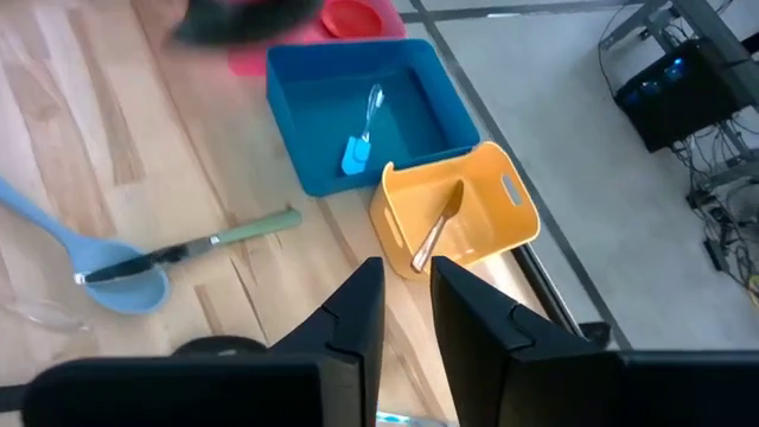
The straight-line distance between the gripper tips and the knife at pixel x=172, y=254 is 34 centimetres.
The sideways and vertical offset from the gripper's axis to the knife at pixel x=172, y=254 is 21 centimetres to the left and 12 centimetres down.
